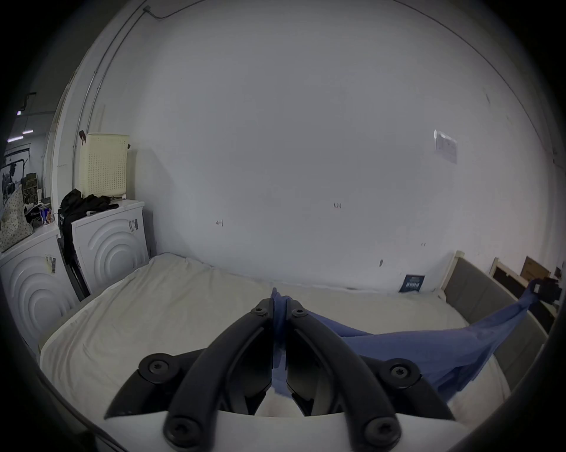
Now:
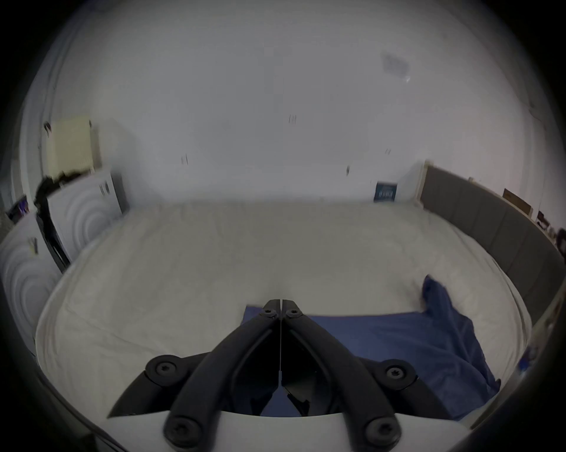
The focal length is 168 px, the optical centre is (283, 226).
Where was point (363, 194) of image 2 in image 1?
[391, 285]
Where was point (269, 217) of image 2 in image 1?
hidden
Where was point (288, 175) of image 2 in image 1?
[322, 263]
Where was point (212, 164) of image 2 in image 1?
[249, 237]
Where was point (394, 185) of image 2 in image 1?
[422, 277]
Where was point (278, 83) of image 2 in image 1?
[327, 165]
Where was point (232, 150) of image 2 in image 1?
[270, 229]
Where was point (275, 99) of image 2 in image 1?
[321, 184]
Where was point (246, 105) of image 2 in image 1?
[291, 185]
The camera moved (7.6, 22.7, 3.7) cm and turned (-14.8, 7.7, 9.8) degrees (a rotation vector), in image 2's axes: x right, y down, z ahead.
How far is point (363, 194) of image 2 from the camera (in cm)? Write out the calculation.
Match in image 1: (391, 285)
Lens distortion: too large to triangulate
Depth by eye ≈ 99.9 cm
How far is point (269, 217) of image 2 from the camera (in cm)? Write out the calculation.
Match in image 1: hidden, so can't triangulate
Depth by eye ≈ 71.9 cm
